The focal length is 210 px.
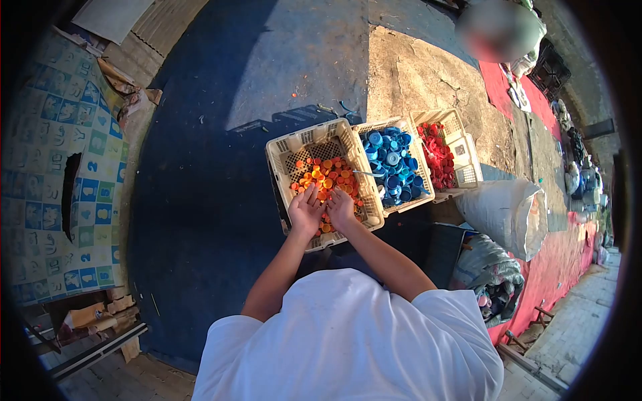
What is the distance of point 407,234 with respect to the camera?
61.68 inches

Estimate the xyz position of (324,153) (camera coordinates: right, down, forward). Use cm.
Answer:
(4.7, -22.9, 96.0)

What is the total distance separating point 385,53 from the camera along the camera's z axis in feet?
5.045

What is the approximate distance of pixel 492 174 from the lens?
1515 millimetres

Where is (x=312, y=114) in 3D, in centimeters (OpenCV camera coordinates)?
(-1.2, -67.6, 148.8)

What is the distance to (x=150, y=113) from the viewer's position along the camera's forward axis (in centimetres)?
136.0

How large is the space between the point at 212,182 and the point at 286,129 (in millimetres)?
705

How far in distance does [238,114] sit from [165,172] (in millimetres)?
843

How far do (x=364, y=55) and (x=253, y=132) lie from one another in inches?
49.83

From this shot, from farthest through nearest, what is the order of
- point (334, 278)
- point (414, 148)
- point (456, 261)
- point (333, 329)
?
point (456, 261) → point (414, 148) → point (334, 278) → point (333, 329)

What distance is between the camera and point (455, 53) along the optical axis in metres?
1.630

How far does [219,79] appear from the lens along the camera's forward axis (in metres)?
1.452

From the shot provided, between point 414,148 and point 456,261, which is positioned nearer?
point 414,148

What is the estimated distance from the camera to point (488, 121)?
5.137ft

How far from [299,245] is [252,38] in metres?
2.077

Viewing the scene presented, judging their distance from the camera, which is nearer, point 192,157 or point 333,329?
point 333,329

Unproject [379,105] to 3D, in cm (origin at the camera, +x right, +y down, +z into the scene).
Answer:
(53.3, -79.0, 149.6)

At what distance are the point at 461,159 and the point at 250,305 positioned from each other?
1.240m

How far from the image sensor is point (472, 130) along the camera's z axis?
1.551m

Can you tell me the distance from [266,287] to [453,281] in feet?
3.836

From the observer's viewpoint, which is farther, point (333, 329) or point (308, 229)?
point (308, 229)

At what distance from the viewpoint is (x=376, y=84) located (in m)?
1.501

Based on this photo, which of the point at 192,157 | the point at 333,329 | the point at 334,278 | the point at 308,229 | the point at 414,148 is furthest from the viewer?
the point at 192,157
